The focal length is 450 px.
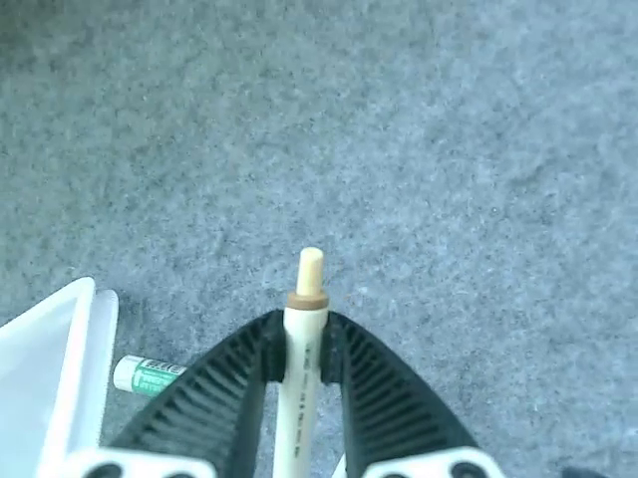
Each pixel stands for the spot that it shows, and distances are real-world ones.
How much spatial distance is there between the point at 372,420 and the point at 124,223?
0.738 ft

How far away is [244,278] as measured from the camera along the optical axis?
24.6 cm

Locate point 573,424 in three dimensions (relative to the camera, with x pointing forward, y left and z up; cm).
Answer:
(20.2, -10.9, -8.3)

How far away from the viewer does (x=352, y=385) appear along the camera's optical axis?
99mm

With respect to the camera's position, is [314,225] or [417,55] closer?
[417,55]

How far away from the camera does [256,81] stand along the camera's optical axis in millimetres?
235

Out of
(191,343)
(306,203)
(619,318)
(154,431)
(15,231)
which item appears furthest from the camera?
(15,231)

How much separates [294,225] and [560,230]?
0.411ft

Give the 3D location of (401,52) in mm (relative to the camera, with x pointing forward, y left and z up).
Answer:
(212, -33, 88)

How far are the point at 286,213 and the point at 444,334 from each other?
9.9cm

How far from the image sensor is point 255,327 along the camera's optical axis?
4.61 inches

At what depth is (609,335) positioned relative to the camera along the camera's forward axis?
19.5 cm

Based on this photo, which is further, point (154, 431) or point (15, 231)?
point (15, 231)

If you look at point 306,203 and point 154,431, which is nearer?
point 154,431

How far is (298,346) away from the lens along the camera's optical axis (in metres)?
0.117

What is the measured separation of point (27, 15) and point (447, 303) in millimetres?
303

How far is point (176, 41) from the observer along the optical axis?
0.247 meters

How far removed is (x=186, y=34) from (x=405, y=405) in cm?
23.0

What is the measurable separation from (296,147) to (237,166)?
35 mm

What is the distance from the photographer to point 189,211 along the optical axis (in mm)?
253

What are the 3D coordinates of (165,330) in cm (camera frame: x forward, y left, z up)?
(26.3, 9.6, -5.3)

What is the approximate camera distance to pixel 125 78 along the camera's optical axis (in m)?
0.258

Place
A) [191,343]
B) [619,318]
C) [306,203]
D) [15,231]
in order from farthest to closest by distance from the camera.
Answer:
[15,231] → [191,343] → [306,203] → [619,318]
